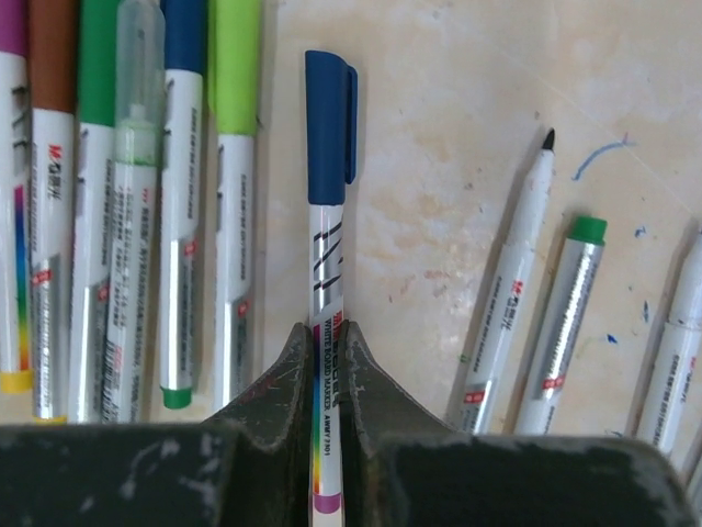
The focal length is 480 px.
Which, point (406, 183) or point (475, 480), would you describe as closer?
point (475, 480)

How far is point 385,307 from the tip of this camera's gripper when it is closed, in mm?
19

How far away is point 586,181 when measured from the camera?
0.479ft

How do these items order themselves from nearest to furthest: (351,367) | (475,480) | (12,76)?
(475,480)
(351,367)
(12,76)

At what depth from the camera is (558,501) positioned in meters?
0.031

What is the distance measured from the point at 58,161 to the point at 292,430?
11.0cm

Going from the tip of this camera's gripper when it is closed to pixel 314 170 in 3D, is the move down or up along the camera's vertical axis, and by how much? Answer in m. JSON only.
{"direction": "up", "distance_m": 0.047}

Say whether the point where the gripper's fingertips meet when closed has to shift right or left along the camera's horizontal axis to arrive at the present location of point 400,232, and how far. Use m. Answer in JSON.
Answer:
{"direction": "right", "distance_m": 0.022}

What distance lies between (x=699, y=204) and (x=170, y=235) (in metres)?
0.161

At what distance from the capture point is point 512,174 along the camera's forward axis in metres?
0.145

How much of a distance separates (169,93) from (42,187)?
0.149 feet

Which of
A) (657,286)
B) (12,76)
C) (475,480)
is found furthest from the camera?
(657,286)

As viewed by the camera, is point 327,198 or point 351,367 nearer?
point 351,367

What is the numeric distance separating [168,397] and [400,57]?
12.4 centimetres

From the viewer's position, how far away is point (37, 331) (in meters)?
0.140

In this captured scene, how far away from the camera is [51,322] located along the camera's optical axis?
139 millimetres

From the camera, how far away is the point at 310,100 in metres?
0.130

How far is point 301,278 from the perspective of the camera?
5.86 inches

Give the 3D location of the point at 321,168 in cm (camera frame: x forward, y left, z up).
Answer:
(13.2, 0.8, 2.6)

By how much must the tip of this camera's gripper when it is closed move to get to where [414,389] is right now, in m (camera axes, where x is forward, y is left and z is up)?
(0.007, -0.027, -0.020)

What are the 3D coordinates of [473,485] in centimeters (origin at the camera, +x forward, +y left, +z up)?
(3.2, -0.8, -1.5)

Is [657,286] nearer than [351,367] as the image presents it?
No

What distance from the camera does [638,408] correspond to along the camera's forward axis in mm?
160

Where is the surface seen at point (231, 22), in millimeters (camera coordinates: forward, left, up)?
(127, 32, 65)

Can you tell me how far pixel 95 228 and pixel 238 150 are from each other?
0.154 feet

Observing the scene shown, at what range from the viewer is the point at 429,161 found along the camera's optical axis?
0.144 metres
